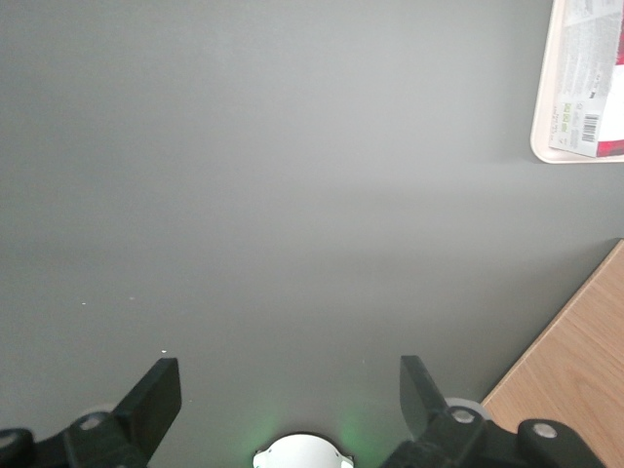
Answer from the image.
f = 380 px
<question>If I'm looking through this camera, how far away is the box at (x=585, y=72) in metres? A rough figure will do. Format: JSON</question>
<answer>{"answer_m": 0.44}</answer>
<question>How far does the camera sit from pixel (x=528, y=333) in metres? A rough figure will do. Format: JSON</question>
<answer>{"answer_m": 0.60}</answer>
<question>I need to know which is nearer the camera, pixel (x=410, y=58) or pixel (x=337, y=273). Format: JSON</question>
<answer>{"answer": "pixel (x=410, y=58)"}</answer>
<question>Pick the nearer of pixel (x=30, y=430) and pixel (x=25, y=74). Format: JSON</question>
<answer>{"answer": "pixel (x=25, y=74)"}</answer>
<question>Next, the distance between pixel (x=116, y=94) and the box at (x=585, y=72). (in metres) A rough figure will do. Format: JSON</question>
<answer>{"answer_m": 0.58}</answer>
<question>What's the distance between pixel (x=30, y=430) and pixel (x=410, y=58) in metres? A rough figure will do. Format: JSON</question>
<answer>{"answer_m": 0.91}</answer>
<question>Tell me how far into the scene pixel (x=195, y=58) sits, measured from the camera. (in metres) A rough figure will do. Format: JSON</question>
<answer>{"answer_m": 0.47}</answer>
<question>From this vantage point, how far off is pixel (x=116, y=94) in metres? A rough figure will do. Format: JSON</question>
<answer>{"answer_m": 0.49}</answer>
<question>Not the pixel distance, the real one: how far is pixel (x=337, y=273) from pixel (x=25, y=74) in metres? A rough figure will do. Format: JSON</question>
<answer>{"answer_m": 0.49}</answer>
